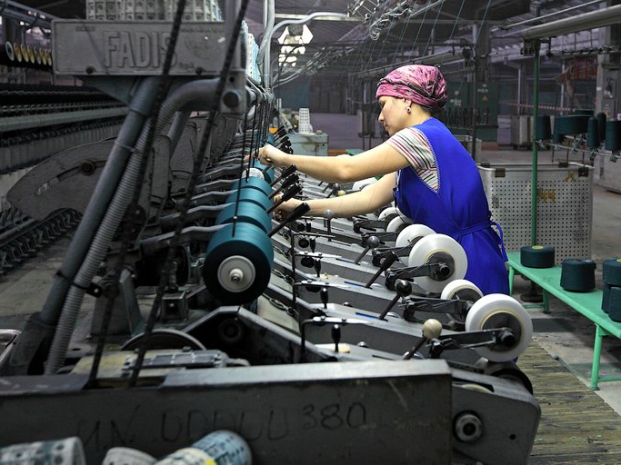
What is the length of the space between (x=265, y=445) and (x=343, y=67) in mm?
21263

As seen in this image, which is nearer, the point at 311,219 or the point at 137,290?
the point at 137,290

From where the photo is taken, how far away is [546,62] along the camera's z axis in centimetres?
2760

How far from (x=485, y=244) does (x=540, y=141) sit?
4.13 meters

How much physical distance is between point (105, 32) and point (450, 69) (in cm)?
2568

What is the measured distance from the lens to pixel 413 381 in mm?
1237

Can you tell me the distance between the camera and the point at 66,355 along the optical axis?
64.0 inches

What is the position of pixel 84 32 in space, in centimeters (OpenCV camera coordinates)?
(-42, -37, 139)

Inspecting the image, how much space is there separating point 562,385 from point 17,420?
260 cm

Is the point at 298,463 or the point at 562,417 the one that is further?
the point at 562,417

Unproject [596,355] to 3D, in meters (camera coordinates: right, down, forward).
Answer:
(1.53, 0.66, 4.00)

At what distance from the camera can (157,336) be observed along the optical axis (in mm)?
1616

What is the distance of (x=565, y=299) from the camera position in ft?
14.8

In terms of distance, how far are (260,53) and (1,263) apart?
3.38 m

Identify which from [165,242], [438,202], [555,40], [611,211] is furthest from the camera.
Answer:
[555,40]

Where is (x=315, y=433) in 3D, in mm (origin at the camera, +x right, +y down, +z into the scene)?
(9, 333, 1236)

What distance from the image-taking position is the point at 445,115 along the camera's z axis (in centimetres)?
1263

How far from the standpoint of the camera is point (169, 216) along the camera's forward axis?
7.51ft

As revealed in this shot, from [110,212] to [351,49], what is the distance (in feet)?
41.4

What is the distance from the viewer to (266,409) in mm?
1219

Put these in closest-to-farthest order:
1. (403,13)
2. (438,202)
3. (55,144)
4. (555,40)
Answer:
(438,202) < (403,13) < (55,144) < (555,40)

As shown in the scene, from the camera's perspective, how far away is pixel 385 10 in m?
6.76

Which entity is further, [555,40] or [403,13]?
[555,40]
